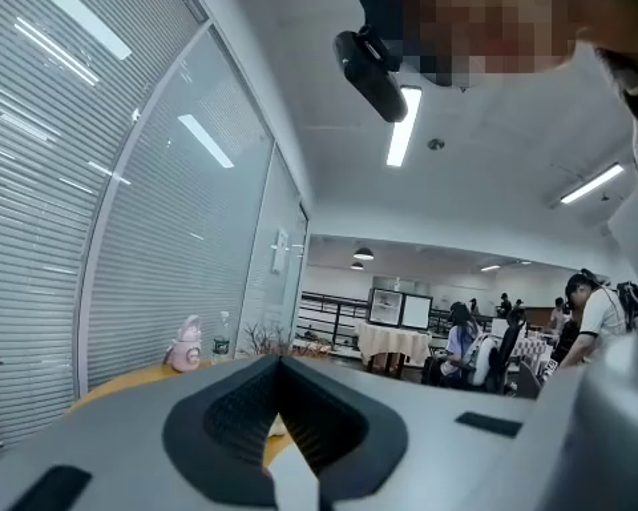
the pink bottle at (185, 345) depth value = 0.56 meters
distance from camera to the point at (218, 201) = 0.99 meters
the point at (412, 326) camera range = 2.51 meters
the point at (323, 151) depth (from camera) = 3.41 meters
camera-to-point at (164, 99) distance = 0.51 meters
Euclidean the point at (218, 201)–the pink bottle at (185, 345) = 0.76 meters
